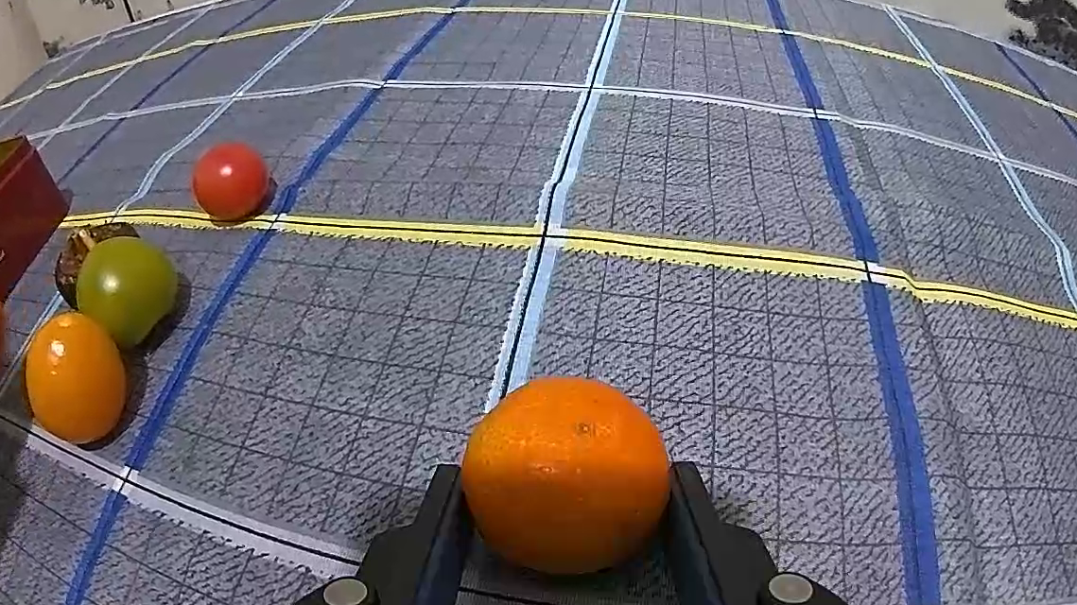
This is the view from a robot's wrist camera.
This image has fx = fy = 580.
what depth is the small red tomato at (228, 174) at Approx. 18.3 cm.
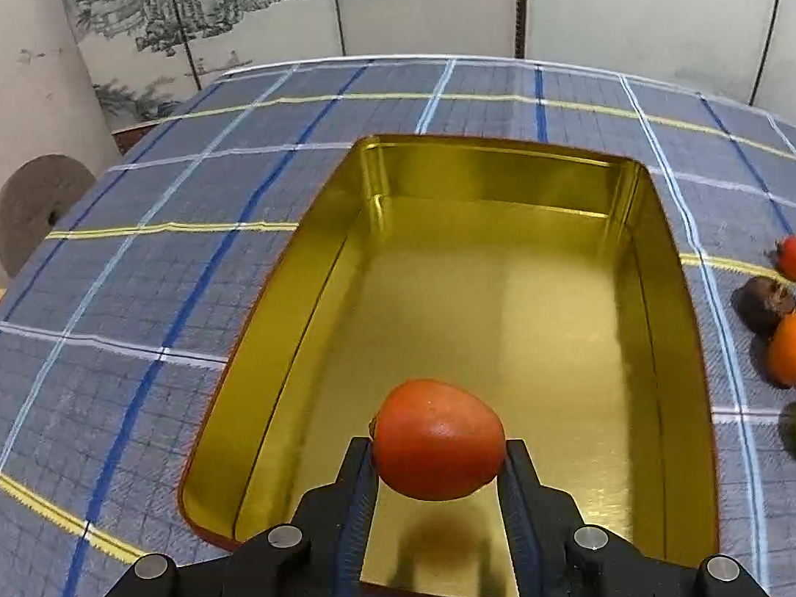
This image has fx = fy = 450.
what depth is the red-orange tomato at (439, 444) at Approx. 10.6 cm.
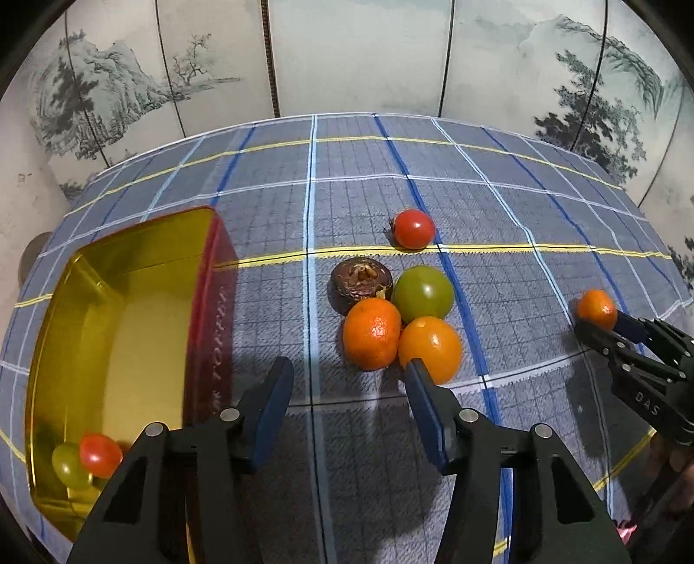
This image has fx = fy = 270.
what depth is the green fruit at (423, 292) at Approx. 14.3 cm.
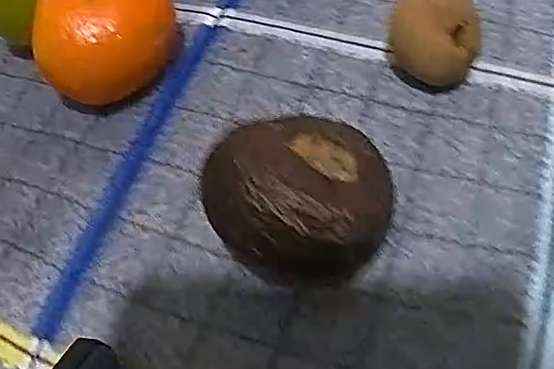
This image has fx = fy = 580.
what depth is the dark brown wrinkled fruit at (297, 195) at Approx. 10.5 cm.
